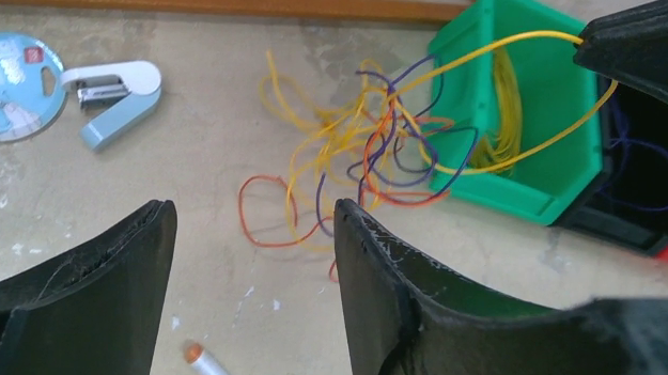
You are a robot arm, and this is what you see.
To line up with the white marker pen near (205, 363), the gripper must shift left.
